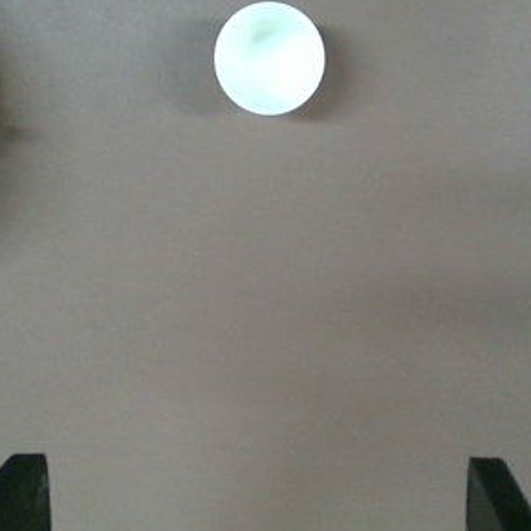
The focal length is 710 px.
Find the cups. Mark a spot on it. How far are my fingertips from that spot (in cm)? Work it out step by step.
Where the fingertips would meet: pixel (257, 495), depth: about 16.4 cm
Cups: pixel (270, 59), depth: about 50.7 cm
Ahead = object depth - fingertip depth = 50.7 - 16.4 = 34.3 cm
Right of the fingertips: about -1.3 cm
Down from the fingertips: about -18.2 cm
Distance = sqrt(ahead^2 + right^2 + down^2) = sqrt(34.3^2 + (-1.3)^2 + (-18.2)^2) = 38.9 cm
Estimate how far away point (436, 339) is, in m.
0.62
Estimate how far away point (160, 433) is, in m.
0.64
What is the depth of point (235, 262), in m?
0.61
